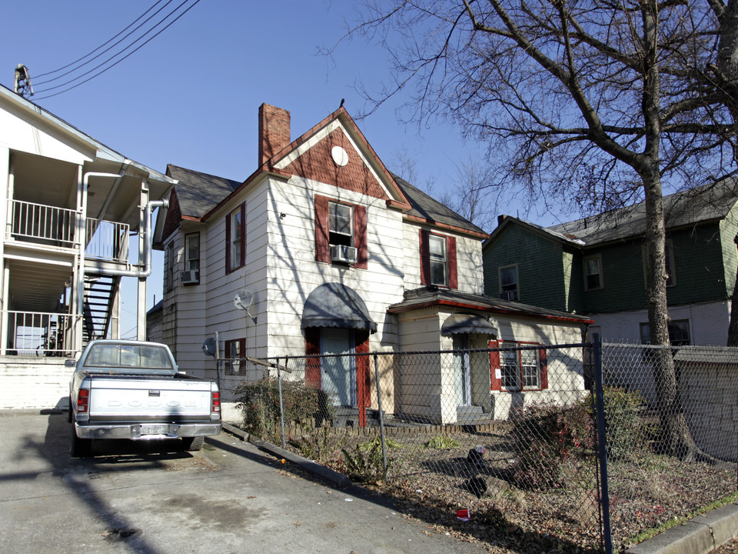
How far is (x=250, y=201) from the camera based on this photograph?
13824mm

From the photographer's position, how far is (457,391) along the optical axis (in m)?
14.2

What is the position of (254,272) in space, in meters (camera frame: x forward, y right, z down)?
(13.19, -2.86, -0.11)

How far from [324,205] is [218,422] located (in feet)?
24.8

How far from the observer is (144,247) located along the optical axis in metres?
14.2

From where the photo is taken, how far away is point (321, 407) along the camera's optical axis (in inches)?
438

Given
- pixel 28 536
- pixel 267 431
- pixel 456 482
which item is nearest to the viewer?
pixel 28 536

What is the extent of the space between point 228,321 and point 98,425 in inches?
303

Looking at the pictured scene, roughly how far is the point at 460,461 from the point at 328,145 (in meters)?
9.38

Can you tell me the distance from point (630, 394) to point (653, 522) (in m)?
3.22

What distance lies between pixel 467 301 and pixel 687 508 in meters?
8.94

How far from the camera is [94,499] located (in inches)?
224

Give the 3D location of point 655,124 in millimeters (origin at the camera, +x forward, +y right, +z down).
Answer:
(10297, 5519, -2944)

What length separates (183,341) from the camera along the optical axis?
15791 millimetres

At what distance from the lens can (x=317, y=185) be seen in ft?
46.0

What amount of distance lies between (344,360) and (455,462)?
6335 mm

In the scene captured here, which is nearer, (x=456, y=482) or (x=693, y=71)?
(x=456, y=482)

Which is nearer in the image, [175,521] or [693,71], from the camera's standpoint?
[175,521]

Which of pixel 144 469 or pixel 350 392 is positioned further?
pixel 350 392

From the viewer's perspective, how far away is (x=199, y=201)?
16.6m

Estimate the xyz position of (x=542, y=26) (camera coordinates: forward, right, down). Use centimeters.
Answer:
(1079, 351, -508)

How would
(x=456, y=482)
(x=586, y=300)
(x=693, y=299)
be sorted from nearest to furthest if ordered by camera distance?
(x=456, y=482), (x=693, y=299), (x=586, y=300)

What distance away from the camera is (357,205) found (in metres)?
14.8
